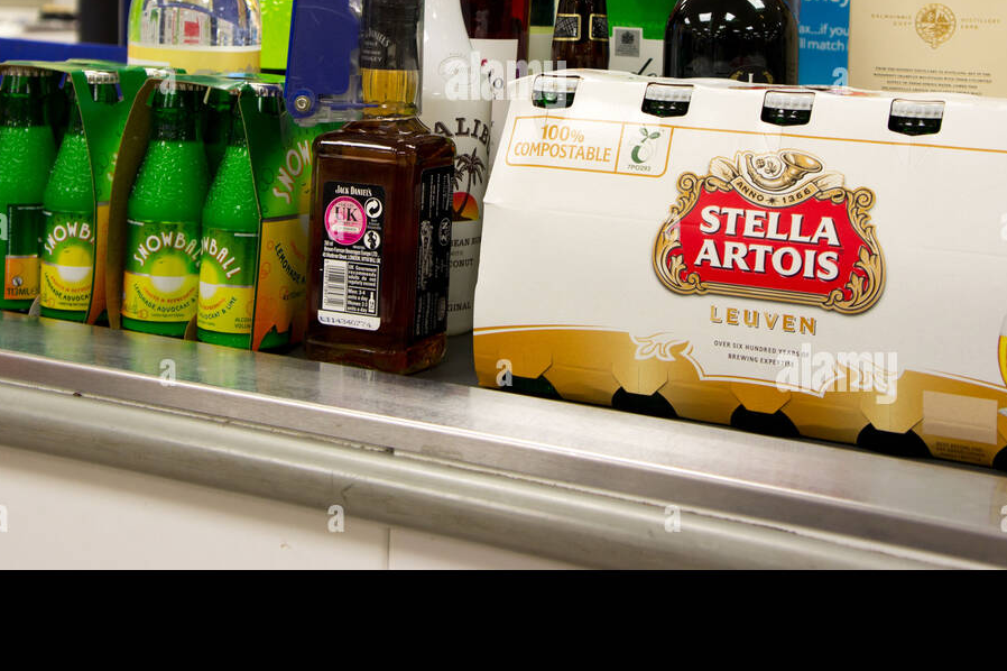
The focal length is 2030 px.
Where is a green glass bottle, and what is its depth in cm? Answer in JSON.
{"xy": [73, 214], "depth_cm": 106.6}
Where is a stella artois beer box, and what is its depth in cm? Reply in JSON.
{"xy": [824, 265], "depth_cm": 91.6}
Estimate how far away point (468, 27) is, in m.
1.070
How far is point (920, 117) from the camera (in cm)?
92.1
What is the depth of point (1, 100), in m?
1.098
